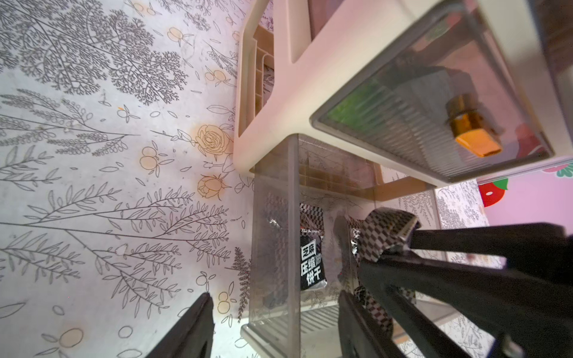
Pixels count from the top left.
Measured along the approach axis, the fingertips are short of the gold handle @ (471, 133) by 1.7in.
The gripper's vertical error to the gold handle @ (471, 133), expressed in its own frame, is 2.5in up.
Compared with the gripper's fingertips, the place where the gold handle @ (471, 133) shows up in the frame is higher.
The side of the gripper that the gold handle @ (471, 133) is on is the right.
